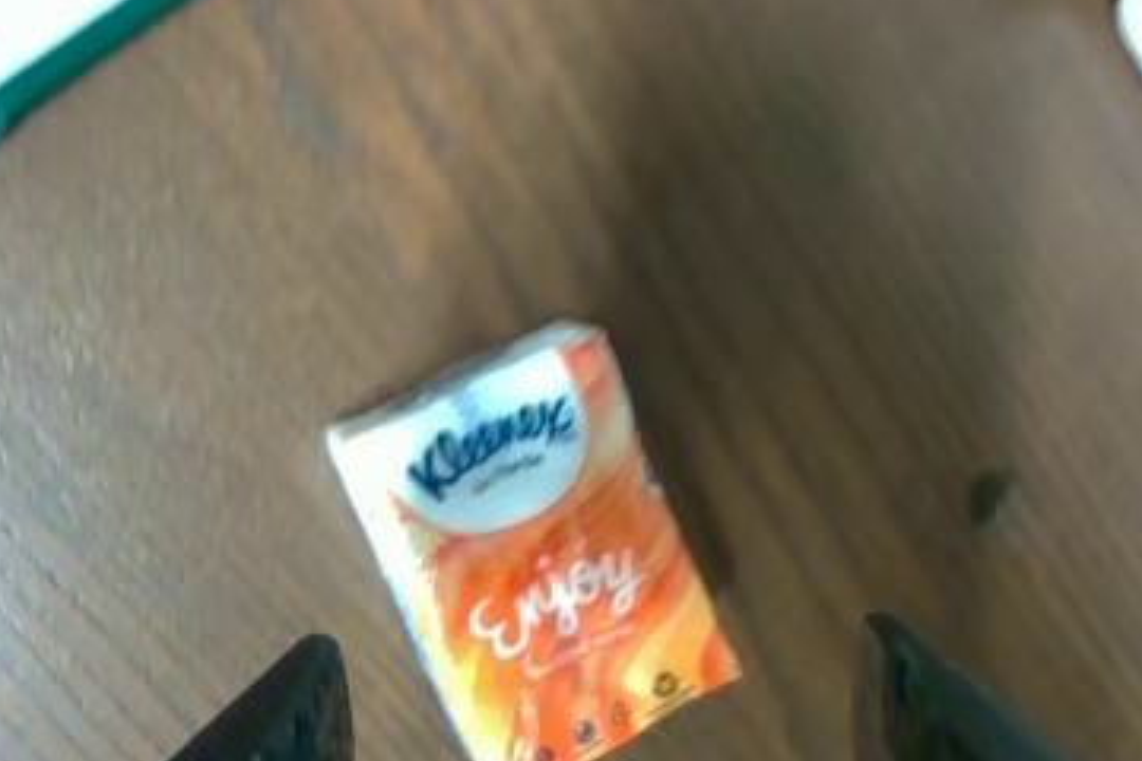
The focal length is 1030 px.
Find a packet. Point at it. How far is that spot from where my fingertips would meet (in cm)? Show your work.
Where the fingertips would meet: pixel (578, 715), depth ≈ 9.5 cm
Packet: pixel (502, 486), depth ≈ 17.6 cm
Forward = object depth - fingertip depth = 17.6 - 9.5 = 8.1 cm
Right of the fingertips ≈ -1.3 cm
Down from the fingertips ≈ -0.9 cm
Straight-line distance = sqrt(forward^2 + right^2 + down^2) = sqrt(8.1^2 + (-1.3)^2 + (-0.9)^2) = 8.3 cm
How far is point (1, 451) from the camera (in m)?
0.174
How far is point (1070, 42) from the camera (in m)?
0.274
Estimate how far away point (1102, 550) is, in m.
0.271
